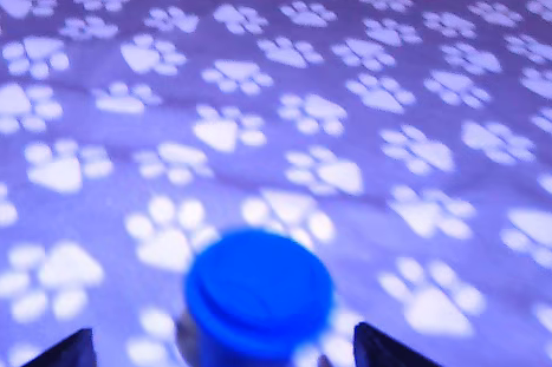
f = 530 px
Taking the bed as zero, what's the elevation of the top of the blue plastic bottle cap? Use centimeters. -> Its top is 4 centimetres up.
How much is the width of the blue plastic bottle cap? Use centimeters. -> Somewhere near 3 centimetres.
